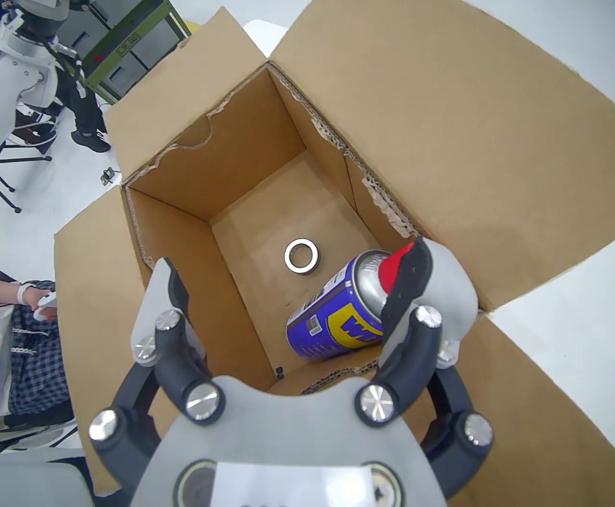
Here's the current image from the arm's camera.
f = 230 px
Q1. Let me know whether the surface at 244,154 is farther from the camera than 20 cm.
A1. Yes

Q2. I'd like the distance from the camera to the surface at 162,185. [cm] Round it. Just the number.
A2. 31

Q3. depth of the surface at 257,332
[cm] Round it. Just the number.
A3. 34

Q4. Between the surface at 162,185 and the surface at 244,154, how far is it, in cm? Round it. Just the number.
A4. 12

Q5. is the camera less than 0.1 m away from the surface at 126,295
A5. No

